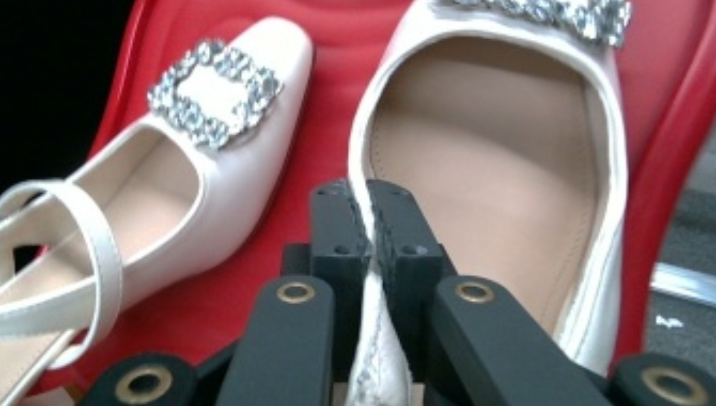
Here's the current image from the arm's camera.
[request] Report the depth value at the red tray @ (689, 99).
1. 14.5 cm 2. 28.6 cm
[reply] 1
[request] What's the camera's distance to the point at (475, 139)?
1. 16.4 cm 2. 28.4 cm 3. 9.5 cm
[reply] 1
[request] How far away does the point at (687, 270) sit from the point where this was shot?
1. 310.9 cm 2. 197.9 cm 3. 125.9 cm
[reply] 3
[request] Work out how far the light cream shoe @ (496, 152) is from the camera's viewpoint.
1. 110.6 cm 2. 30.7 cm 3. 58.2 cm 4. 16.1 cm
[reply] 4
[request] How far does the red tray @ (689, 99) sit from the light cream shoe @ (496, 152)?
1. 8.8 cm 2. 5.5 cm 3. 14.1 cm
[reply] 2
[request] Less than 30 cm from the camera: is that where the point at (370, 60) is?
1. Yes 2. No
[reply] 1
[request] Let me know the depth of the point at (680, 283).
1. 228.1 cm 2. 123.8 cm 3. 67.2 cm 4. 36.4 cm
[reply] 2
[request] Is the point at (268, 176) nearer the camera than the point at (556, 18) is?
1. Yes 2. No
[reply] 2
